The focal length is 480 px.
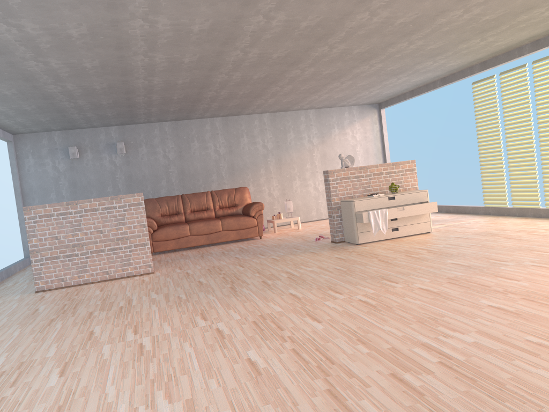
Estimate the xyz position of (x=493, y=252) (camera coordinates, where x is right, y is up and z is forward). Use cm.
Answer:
(224, -47, 486)

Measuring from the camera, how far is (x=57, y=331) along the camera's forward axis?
3.86m

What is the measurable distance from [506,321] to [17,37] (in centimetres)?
431

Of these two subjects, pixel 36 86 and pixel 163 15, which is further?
pixel 36 86

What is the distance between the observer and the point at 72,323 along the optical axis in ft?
13.4

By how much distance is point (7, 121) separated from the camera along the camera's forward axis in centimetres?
763

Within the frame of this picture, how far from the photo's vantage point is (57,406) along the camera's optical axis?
2407mm

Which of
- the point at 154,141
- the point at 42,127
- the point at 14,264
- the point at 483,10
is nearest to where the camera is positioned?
the point at 483,10

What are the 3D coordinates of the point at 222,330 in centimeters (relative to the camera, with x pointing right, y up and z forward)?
(-37, -87, 334)

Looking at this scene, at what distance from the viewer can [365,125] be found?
10.9m

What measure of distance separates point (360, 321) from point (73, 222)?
13.6 feet

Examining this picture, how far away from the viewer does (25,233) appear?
9.00m

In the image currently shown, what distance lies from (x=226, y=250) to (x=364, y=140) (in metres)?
4.92

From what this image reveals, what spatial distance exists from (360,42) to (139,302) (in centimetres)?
375

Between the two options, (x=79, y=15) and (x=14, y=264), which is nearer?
(x=79, y=15)

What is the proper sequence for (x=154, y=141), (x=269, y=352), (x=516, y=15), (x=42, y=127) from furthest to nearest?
(x=154, y=141) → (x=42, y=127) → (x=516, y=15) → (x=269, y=352)

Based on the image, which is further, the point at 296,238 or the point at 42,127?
the point at 42,127

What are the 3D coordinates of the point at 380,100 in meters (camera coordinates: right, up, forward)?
(2.31, 2.31, 10.39)

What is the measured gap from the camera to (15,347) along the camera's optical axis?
354 cm

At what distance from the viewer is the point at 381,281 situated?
13.8ft

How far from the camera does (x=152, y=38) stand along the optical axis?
448 centimetres

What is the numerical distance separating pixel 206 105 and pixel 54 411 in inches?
264

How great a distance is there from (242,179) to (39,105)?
4400mm
